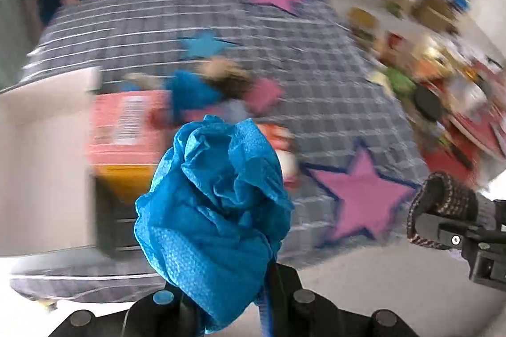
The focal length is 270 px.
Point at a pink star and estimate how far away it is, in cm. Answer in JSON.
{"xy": [367, 196], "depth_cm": 41.3}
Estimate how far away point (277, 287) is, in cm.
8.6
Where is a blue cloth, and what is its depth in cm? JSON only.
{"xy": [212, 222], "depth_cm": 8.6}
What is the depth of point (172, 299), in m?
0.08
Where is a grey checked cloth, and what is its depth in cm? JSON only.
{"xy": [126, 32], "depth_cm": 54.2}
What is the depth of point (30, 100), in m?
0.37
